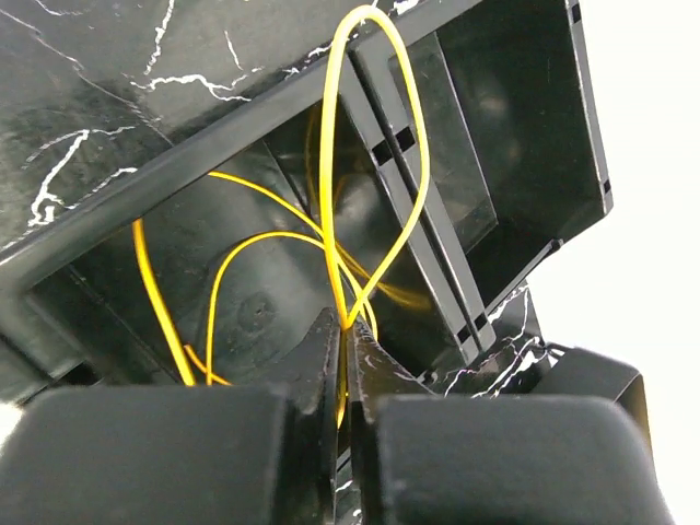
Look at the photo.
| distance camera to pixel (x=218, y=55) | 0.184 m. |
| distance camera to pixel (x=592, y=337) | 0.338 m. |
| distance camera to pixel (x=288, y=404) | 0.040 m. |
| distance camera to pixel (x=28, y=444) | 0.031 m. |
